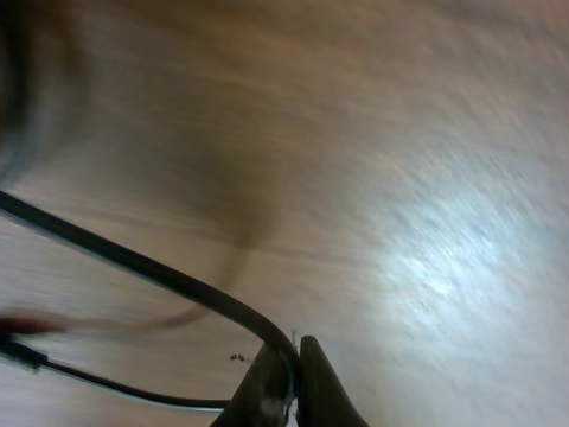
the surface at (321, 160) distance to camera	9.5 cm
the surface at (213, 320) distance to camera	12.9 cm
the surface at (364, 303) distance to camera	12.2 cm
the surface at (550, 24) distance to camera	7.6 cm
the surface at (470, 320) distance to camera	12.5 cm
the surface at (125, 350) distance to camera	13.9 cm
